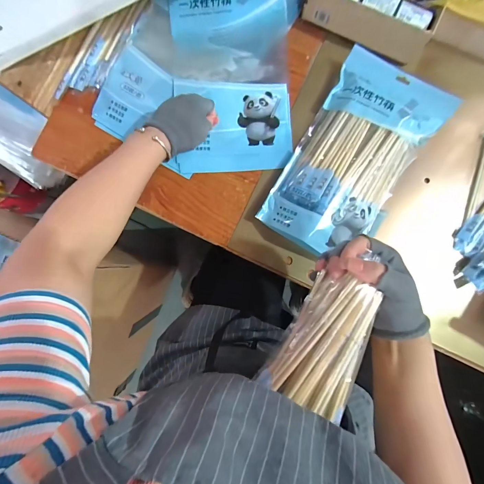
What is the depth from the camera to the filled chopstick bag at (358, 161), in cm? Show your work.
Edges: (408, 74), (307, 248)
Actual size across the line of sight: about 33.5 cm
Size in the image = sqrt((408 - 307)^2 + (248 - 74)^2) = 201 px
Focal length: about 270 px
Distance from the camera = focal length * actual size / size in the image = 270 * 33.5 / 201 = 45.0 cm
